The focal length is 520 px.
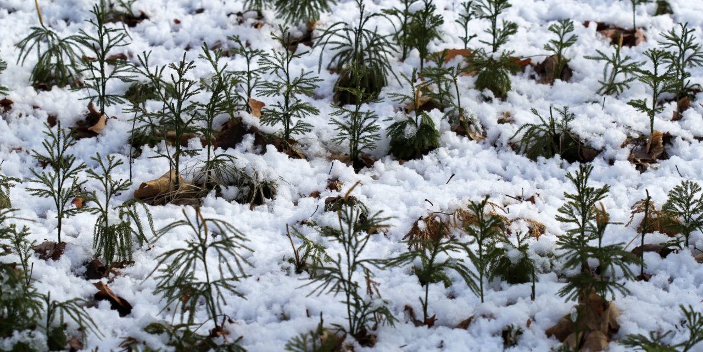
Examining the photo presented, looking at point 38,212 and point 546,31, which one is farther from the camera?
point 546,31

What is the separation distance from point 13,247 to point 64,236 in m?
0.40

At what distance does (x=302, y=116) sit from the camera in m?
4.19

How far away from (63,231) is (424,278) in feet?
7.19

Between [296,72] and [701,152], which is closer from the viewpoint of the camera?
[701,152]

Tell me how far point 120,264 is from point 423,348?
1.73 meters

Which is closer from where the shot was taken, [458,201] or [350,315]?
[350,315]

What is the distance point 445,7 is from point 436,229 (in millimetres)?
3513

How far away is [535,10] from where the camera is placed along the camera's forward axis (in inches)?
230

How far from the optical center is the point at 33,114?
437 centimetres

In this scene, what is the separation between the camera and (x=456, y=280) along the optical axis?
2.89 m

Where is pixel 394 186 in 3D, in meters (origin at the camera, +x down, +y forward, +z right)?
(0.07, 3.76, 0.31)

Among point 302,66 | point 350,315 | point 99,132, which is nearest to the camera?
point 350,315

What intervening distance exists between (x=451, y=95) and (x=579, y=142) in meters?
1.08

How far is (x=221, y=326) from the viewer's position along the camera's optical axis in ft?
8.23

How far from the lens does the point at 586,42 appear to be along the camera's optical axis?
17.0 ft

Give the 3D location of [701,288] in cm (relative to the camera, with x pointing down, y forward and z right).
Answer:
(57, 265, 178)

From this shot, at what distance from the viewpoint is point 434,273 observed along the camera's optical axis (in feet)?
8.71

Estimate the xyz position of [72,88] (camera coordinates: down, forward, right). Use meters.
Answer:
(-0.75, 4.49, -2.41)

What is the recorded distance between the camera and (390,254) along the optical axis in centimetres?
308

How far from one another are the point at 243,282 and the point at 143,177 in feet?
4.69

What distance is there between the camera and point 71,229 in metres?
3.19

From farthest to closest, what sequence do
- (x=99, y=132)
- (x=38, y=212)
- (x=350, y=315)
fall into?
(x=99, y=132), (x=38, y=212), (x=350, y=315)
